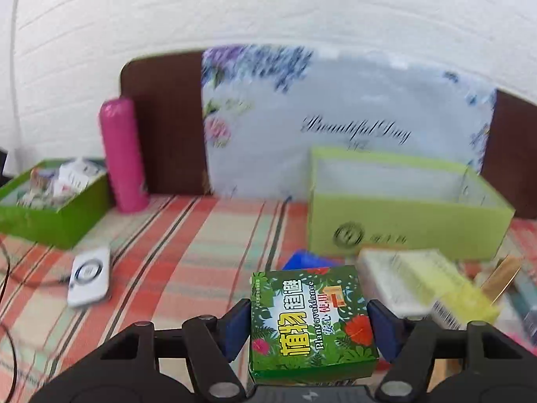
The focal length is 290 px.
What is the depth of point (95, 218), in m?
0.394
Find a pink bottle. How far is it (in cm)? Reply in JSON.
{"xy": [118, 126], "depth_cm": 35.8}
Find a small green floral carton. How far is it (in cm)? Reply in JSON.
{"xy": [310, 323], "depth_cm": 13.0}
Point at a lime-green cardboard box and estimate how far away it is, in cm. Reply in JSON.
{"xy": [367, 199], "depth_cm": 31.9}
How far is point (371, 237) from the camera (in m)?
0.350
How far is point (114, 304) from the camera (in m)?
0.269
